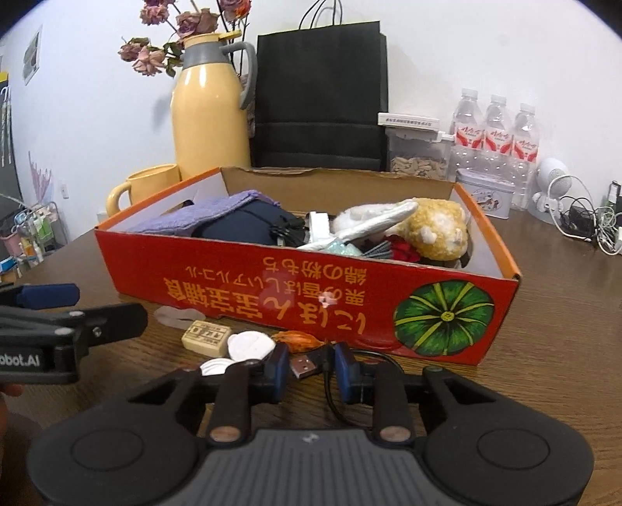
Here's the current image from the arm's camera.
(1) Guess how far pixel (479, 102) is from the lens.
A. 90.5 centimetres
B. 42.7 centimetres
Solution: B
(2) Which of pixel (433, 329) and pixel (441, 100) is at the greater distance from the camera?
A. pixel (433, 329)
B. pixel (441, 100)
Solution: B
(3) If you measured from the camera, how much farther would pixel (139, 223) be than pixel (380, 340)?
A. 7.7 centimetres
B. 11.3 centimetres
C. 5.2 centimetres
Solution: A
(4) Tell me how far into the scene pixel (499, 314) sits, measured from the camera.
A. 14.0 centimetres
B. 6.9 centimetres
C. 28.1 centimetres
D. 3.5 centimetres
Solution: A
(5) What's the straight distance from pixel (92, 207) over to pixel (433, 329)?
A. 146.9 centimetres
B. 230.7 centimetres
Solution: A
